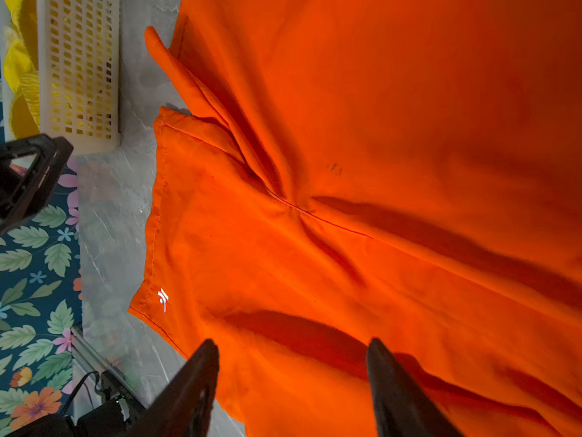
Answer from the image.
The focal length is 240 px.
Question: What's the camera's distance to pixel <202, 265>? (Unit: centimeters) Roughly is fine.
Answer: The depth is 29 centimeters.

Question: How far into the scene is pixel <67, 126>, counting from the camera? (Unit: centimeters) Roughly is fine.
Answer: Close to 34 centimeters.

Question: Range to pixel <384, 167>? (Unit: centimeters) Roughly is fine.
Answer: Roughly 17 centimeters from the viewpoint.

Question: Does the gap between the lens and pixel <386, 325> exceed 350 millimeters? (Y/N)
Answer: N.

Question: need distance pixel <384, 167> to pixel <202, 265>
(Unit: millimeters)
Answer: 227 millimeters

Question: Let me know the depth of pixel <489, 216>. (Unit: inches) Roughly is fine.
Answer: It's about 5 inches away.

